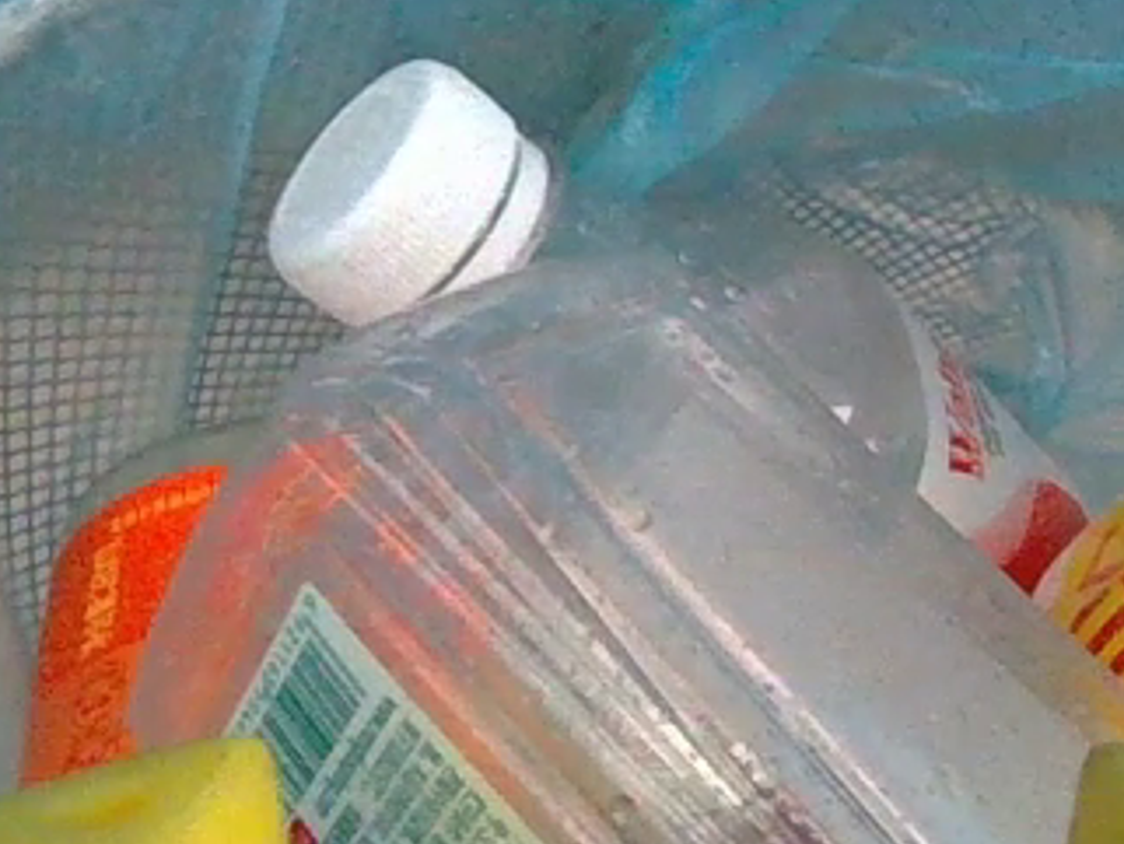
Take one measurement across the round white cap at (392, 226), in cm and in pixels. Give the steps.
True size ≈ 3.2 cm
Opposite edges: (311, 308), (507, 112)
Size in pixels = √((507 - 311)² + (308 - 112)²) = 277 px
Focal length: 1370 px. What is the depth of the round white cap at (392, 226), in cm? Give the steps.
Distance from the camera = focal length × true size / size in pixels = 1370 × 3.2 / 277 = 15.8 cm
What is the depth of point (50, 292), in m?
0.155
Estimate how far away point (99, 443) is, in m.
0.170
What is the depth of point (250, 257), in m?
0.171
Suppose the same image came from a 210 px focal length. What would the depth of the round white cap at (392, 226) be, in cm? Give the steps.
Distance from the camera = focal length × true size / size in pixels = 210 × 3.2 / 277 = 2.4 cm
